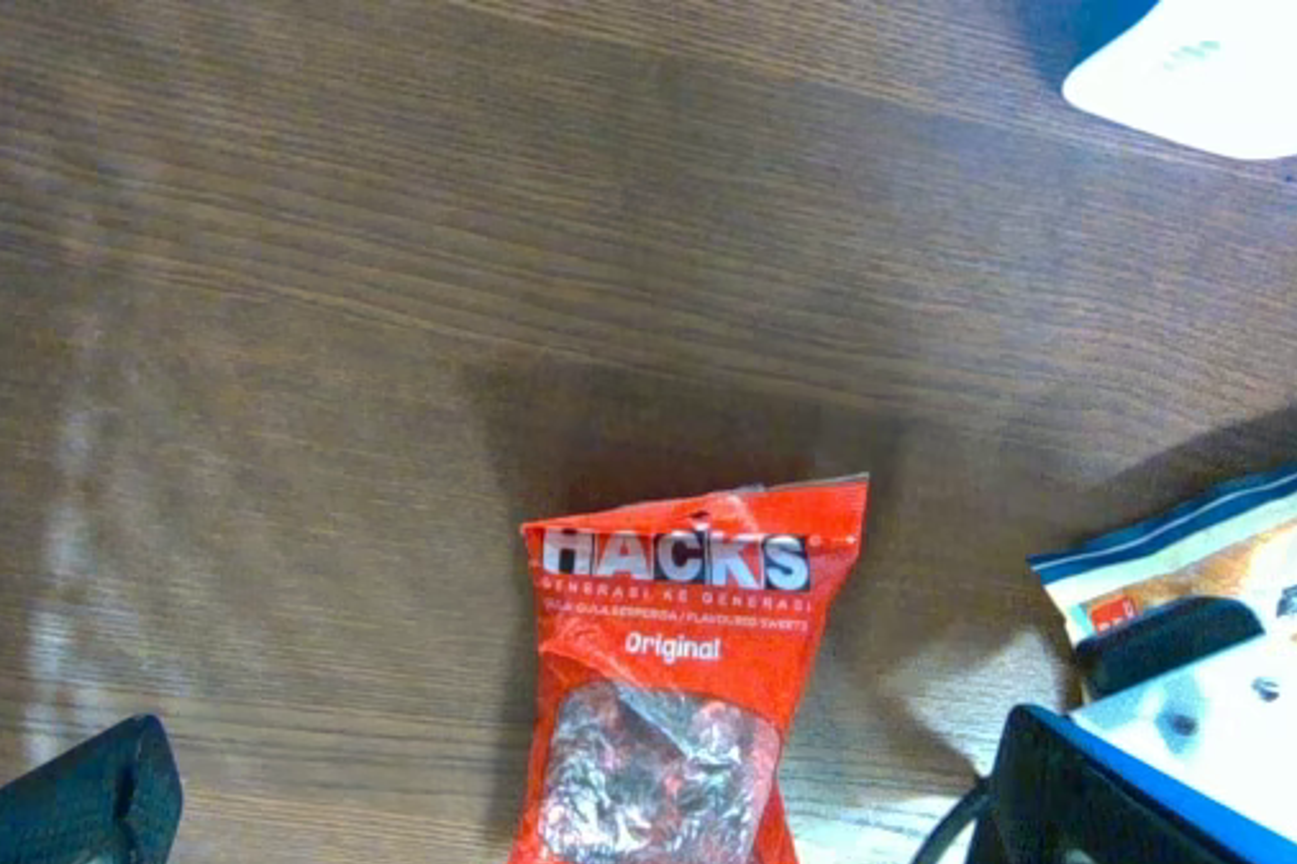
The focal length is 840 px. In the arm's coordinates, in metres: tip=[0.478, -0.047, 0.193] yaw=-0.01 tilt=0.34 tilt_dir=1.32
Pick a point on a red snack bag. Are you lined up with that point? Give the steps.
Red snack bag: pixel (683, 585)
Where the gripper would land: (541, 487)
Offset right in the picture ≈ 0.045 m
Offset up in the picture ≈ -0.029 m
Picture right, in the arm's axes = (cos(yaw), sin(yaw)) = (cos(-0.01), sin(-0.01)) = (1.000, -0.010)
Picture up, in the arm's axes = (-sin(yaw), cos(yaw)) = (0.010, 1.000)
Move = offset right * picture right + offset up * picture up = 0.045 * (1.000, -0.010) + (-0.029) * (0.010, 1.000) = (0.045, -0.029) m
New position = tip + move = (0.478, -0.047) + (0.045, -0.029) = (0.523, -0.076) m
Distance to move = sqrt(0.045^2 + (-0.029)^2) = 0.054 m
Lined up (within 0.02 m)? 0.054 >= 0.02, so no
